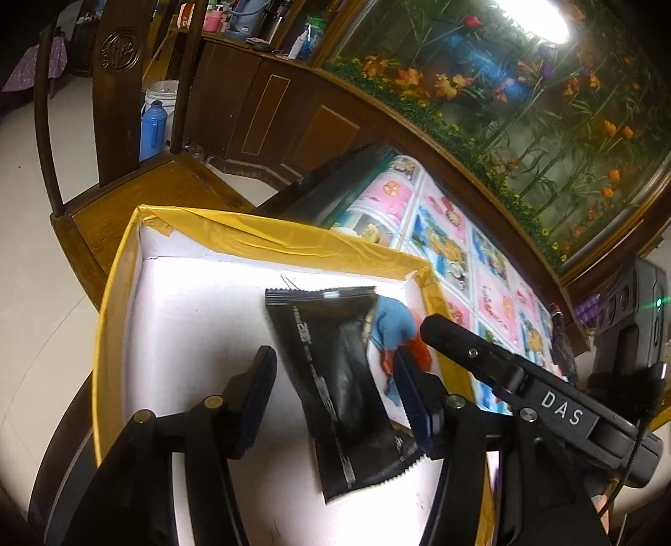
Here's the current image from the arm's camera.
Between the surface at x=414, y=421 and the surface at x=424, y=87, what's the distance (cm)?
127.7
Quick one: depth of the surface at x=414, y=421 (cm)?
7.8
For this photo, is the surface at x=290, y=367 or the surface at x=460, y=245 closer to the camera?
surface at x=290, y=367
